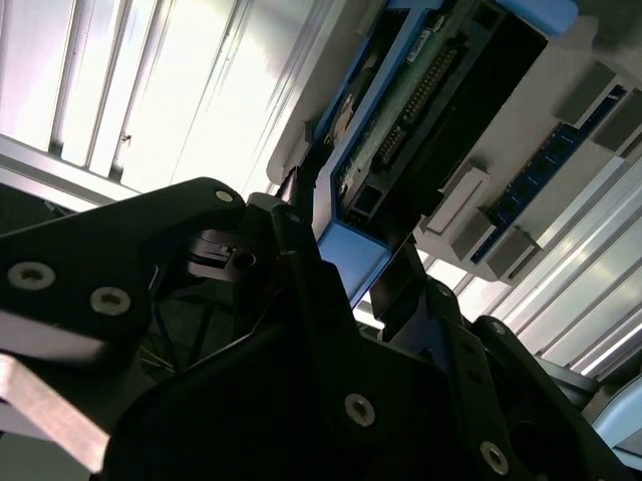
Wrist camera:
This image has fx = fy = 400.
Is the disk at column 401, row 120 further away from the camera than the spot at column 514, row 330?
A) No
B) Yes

A

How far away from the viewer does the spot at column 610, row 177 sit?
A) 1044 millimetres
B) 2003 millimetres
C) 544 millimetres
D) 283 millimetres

D

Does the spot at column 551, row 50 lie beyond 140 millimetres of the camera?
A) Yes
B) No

A

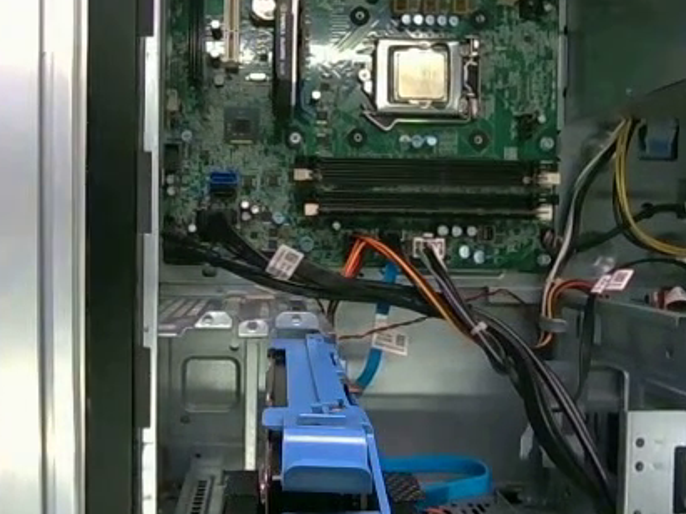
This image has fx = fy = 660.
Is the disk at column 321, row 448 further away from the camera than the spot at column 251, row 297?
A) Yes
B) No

B

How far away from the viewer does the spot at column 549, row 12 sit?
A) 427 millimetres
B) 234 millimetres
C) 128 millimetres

A

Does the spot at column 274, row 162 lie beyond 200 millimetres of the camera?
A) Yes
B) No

A

